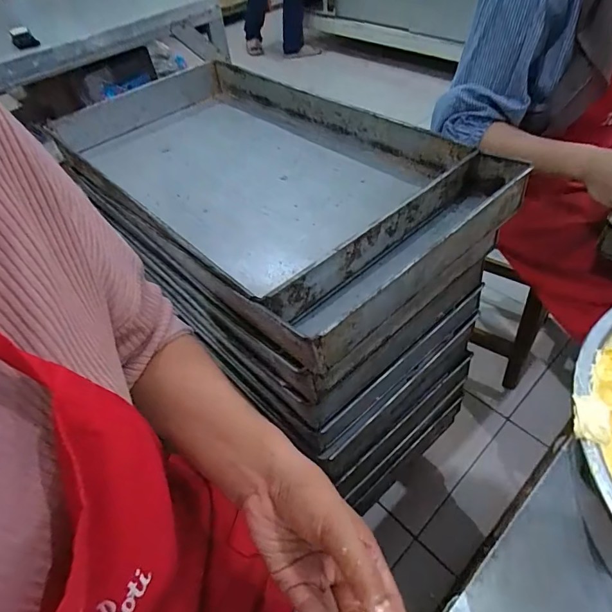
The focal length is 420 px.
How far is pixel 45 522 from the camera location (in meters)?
0.228

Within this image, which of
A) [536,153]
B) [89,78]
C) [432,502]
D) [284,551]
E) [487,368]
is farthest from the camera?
[89,78]

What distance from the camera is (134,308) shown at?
353mm

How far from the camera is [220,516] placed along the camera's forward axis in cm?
45.1

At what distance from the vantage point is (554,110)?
0.682 meters

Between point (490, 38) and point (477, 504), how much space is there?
0.969 meters

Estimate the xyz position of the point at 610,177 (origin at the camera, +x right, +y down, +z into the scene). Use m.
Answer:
(0.431, -0.181, 0.601)

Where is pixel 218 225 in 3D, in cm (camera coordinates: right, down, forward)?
(-12.9, -11.8, 62.2)

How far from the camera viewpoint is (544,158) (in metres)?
0.657

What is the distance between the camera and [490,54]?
0.632 meters

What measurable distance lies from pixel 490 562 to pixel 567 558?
0.232 feet

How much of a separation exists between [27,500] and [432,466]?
3.323 ft

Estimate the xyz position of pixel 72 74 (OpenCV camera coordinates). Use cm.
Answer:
(-116.0, -115.4, 211.4)

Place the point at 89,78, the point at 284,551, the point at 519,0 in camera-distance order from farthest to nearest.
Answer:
the point at 89,78 → the point at 519,0 → the point at 284,551

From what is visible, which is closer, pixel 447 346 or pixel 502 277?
pixel 447 346

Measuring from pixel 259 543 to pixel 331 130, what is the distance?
0.653m

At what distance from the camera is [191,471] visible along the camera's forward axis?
49.3 cm

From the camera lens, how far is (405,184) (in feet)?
2.045

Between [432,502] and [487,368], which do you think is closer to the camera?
[432,502]

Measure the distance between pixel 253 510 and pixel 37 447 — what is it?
13.8 cm

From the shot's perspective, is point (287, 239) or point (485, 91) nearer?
point (287, 239)

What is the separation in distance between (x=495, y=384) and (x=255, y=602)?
1.021 m

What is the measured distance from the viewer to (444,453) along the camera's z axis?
109.1 cm
